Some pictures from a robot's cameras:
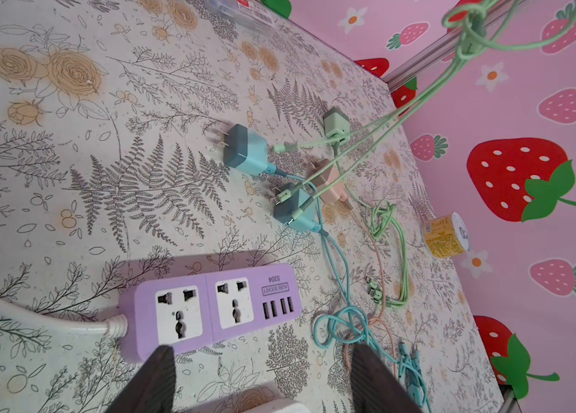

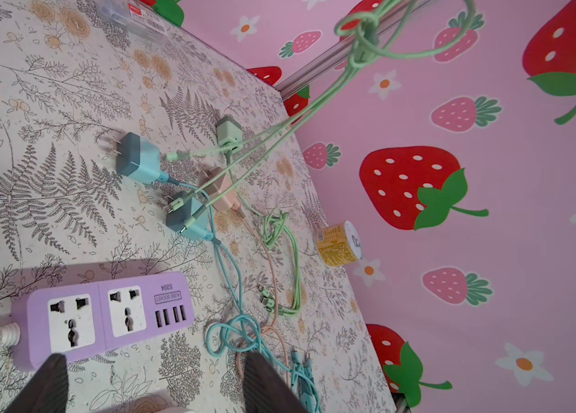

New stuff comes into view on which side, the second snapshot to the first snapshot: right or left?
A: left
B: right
A: left
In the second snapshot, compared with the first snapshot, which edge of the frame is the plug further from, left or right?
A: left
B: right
B: right
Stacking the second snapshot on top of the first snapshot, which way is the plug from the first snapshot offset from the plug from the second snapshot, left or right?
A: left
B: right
B: right
